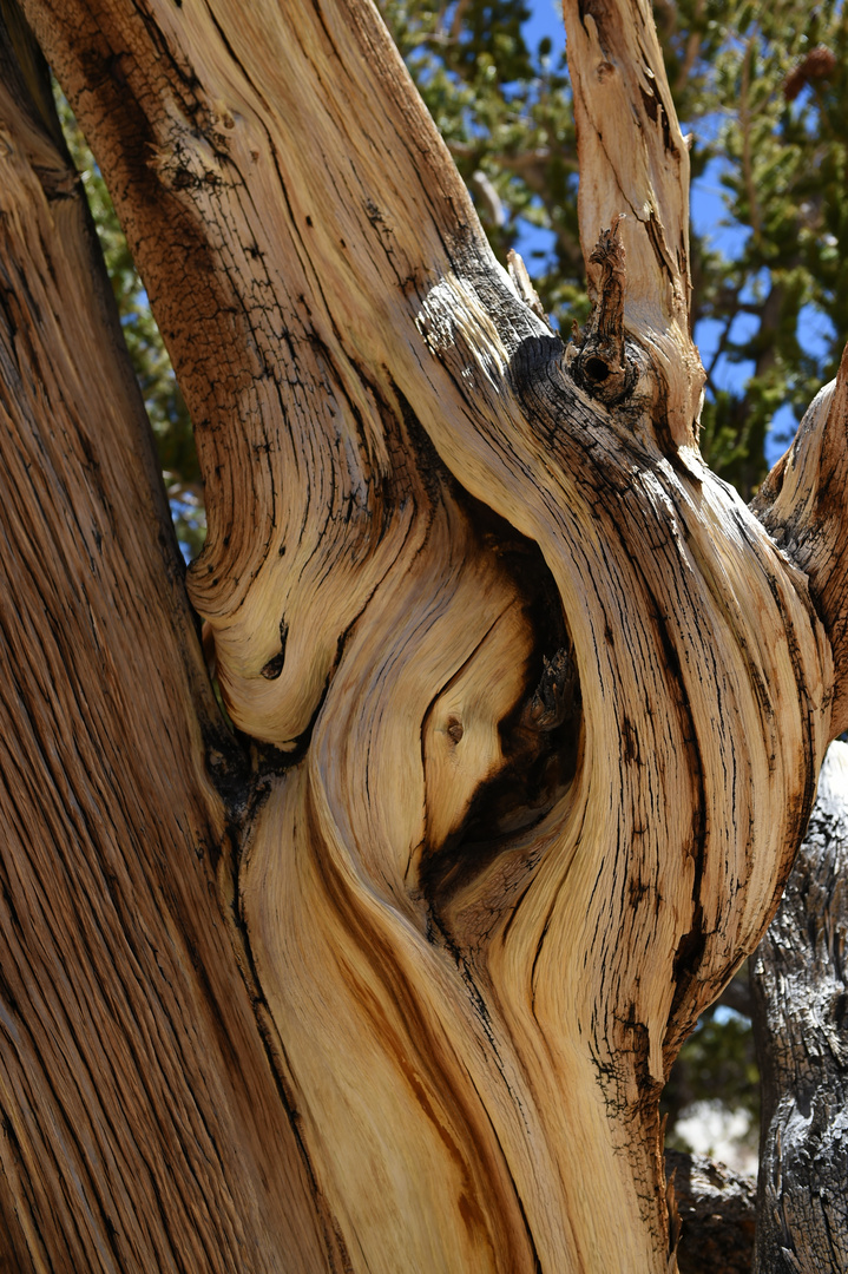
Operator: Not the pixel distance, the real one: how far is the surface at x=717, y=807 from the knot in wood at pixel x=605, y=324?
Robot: approx. 0.344 m
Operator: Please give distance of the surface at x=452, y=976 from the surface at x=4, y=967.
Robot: approx. 0.300 m
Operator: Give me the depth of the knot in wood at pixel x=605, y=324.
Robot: approx. 0.994 m
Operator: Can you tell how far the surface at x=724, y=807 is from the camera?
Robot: approx. 0.962 m
